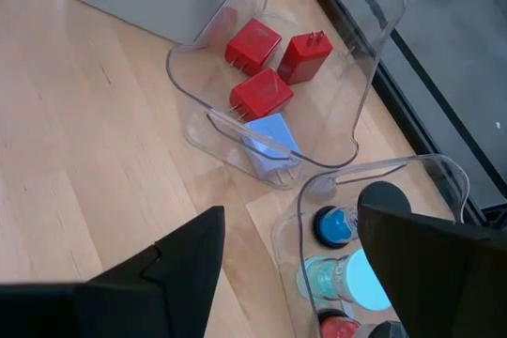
A gripper closing on the red block at (253, 42) needs an opening of about 45 mm.
Relative to the camera, the red block at (253, 42) sits at a depth of 355 mm.
